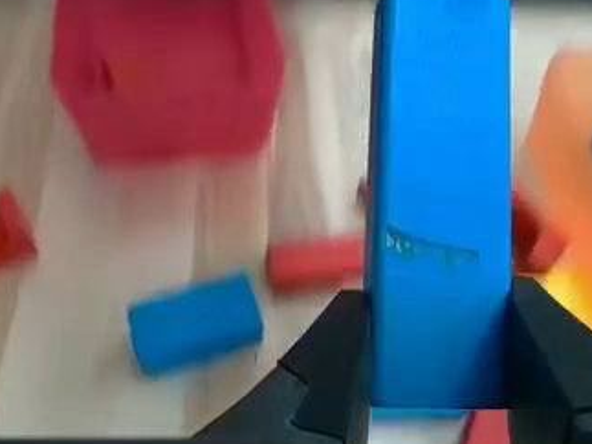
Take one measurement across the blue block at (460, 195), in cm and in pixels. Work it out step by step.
Physical size ~ 2.3 cm
Endpoints: (372, 195), (510, 195)
Size in pixels = 510 - 372 = 138 px
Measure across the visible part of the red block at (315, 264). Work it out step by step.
Physical size ~ 2.7 cm
Endpoints: (313, 238), (318, 286)
Size in pixels = sqrt((318 - 313)**2 + (286 - 238)**2) = 48 px
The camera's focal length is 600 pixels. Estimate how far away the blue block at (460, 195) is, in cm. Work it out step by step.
Depth = focal length * physical size / size in pixels = 600 * 2.3 / 138 = 10.0 cm
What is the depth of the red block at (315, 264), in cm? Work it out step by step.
Depth = focal length * physical size / size in pixels = 600 * 2.7 / 48 = 33.8 cm
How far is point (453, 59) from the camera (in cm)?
10.2
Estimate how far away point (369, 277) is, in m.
0.098
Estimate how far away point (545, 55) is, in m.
0.485
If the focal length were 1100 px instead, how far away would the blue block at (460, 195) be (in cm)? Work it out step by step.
Depth = focal length * physical size / size in pixels = 1100 * 2.3 / 138 = 18.3 cm
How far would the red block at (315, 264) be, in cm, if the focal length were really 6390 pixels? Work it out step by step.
Depth = focal length * physical size / size in pixels = 6390 * 2.7 / 48 = 359.4 cm
